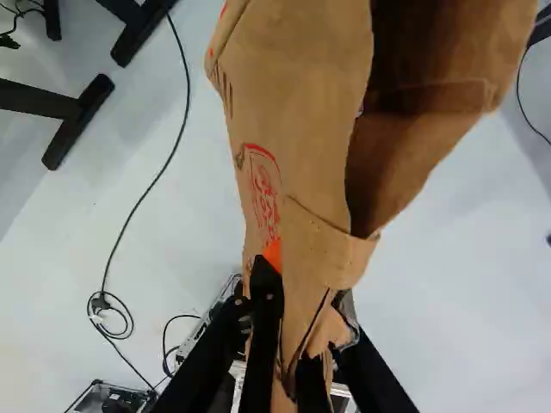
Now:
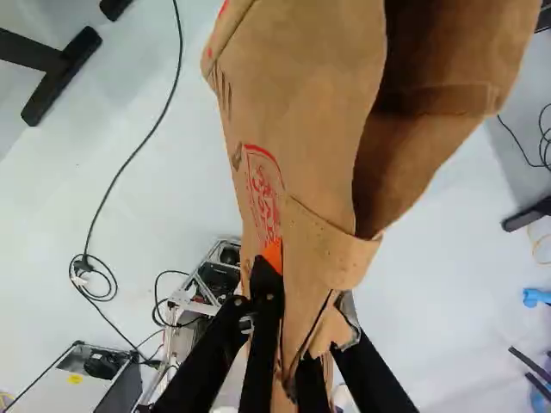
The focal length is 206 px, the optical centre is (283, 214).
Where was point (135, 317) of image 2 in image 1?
[151, 355]
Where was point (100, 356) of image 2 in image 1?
[117, 397]
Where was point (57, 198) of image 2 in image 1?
[76, 237]
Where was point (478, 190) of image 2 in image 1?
[515, 204]
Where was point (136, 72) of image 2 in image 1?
[147, 114]
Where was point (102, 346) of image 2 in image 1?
[119, 385]
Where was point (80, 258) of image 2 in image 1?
[97, 296]
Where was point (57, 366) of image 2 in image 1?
[75, 408]
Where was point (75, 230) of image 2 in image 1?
[93, 268]
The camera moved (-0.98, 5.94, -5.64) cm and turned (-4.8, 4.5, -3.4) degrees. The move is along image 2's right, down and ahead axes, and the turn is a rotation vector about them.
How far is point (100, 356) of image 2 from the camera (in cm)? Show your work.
In image 1: (117, 397)
Lens distortion: too large to triangulate
Depth by eye ~ 135.9 cm
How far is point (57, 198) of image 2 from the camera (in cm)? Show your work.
In image 1: (76, 237)
Lens distortion: too large to triangulate
Depth by eye ~ 111.4 cm
